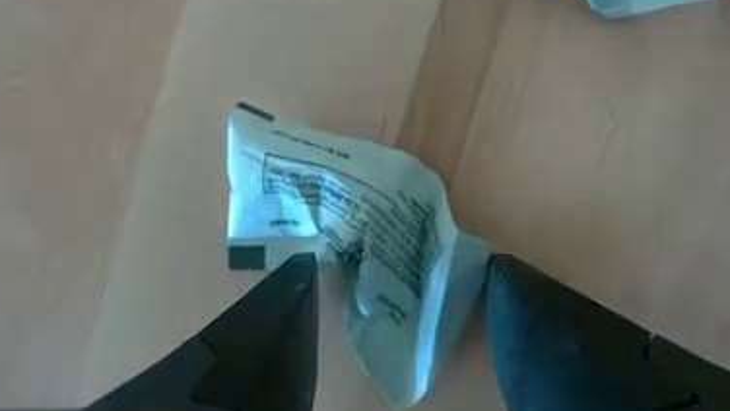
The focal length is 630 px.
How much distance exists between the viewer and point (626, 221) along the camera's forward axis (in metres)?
0.11

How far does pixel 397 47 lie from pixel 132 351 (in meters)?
0.07

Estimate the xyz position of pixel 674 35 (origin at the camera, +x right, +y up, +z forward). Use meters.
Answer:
(0.051, 0.028, 0.103)

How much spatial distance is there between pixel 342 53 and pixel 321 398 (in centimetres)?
6.2

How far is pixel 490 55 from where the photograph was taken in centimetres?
10.5

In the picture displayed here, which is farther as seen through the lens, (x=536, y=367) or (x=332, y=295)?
(x=332, y=295)

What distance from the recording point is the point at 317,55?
10.8cm

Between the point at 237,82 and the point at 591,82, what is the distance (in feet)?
0.20

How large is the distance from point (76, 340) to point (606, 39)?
0.11 meters

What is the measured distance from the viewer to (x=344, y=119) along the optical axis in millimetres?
109

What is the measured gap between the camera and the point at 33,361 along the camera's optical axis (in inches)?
4.69

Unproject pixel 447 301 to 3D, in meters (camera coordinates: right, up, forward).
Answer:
(0.014, -0.016, 0.107)

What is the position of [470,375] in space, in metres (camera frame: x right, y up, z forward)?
(0.018, -0.030, 0.113)

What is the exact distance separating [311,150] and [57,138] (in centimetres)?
4.8

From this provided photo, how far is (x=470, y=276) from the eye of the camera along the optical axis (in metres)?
0.11

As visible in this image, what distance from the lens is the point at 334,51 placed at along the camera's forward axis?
0.352 ft

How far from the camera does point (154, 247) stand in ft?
0.38

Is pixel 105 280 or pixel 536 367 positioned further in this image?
pixel 105 280

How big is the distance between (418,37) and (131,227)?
6.2cm

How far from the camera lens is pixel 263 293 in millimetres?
89
